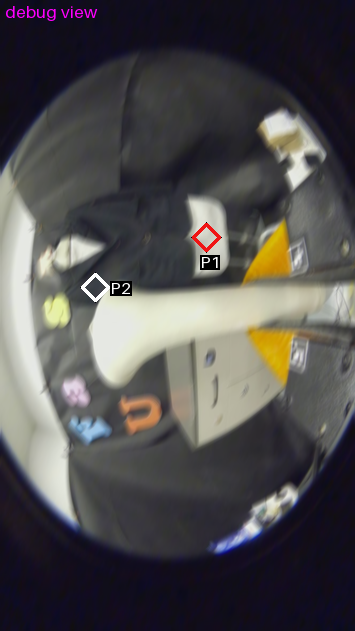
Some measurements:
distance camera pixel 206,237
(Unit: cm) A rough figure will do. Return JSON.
{"estimate_cm": 62}
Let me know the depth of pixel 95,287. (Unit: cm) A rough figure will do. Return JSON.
{"estimate_cm": 57}
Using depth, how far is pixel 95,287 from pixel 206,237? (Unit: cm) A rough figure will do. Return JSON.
{"estimate_cm": 53}
